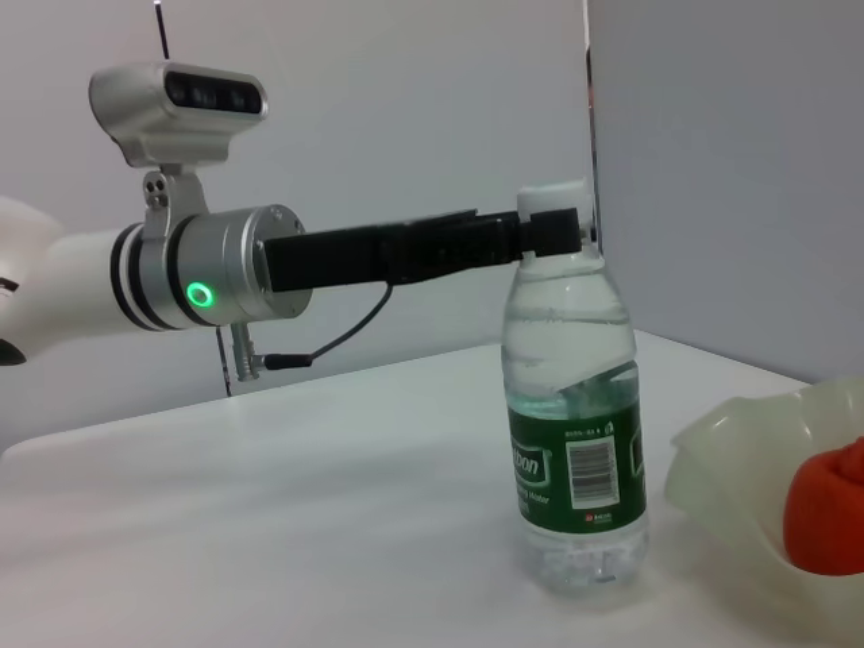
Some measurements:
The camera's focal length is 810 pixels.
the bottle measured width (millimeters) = 57
